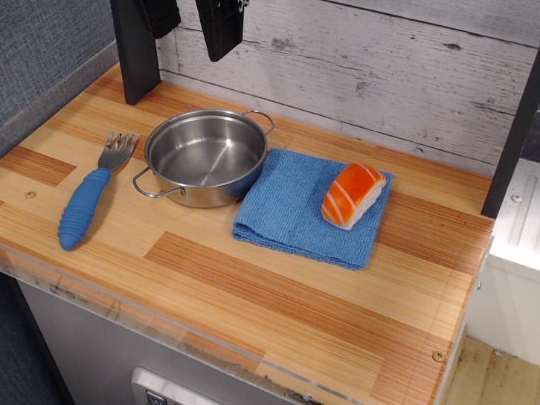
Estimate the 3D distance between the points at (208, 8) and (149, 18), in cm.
6.7
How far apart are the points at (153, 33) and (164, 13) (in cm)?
1.6
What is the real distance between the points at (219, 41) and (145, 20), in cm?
6.8
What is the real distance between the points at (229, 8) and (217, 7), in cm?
0.8
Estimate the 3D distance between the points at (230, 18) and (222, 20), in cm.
2.1
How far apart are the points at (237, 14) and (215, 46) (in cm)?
2.5
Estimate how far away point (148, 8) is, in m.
0.41
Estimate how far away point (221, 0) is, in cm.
36.1
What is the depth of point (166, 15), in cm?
42.1
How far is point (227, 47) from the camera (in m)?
0.40
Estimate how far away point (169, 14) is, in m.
0.42
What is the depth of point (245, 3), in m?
0.36
